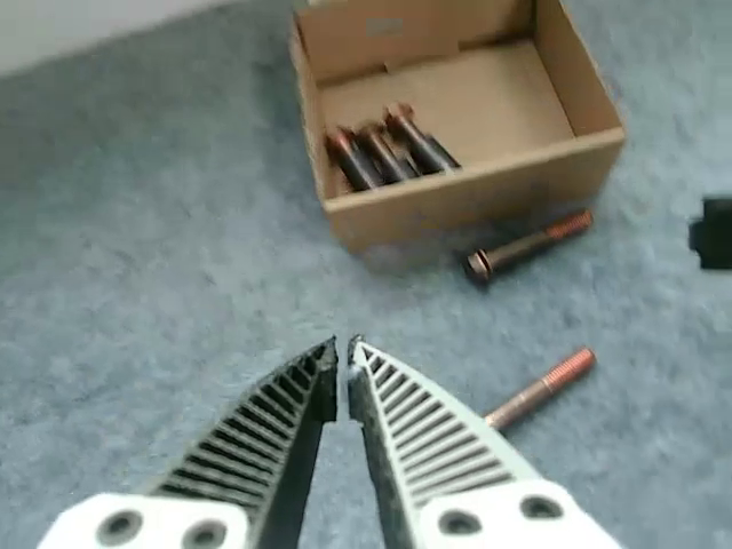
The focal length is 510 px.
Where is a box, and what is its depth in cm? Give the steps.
Location: (480, 189)
Edges: (304, 133), (600, 82)
Span in pixels = sqrt((600 - 304)^2 + (133 - 82)^2) = 300 px
Actual span ≈ 15.8 cm
Depth = focal length * actual span / span in pixels = 510 * 15.8 / 300 = 26.9 cm
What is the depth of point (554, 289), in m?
0.275
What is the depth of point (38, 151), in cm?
37.9
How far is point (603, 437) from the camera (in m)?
0.243
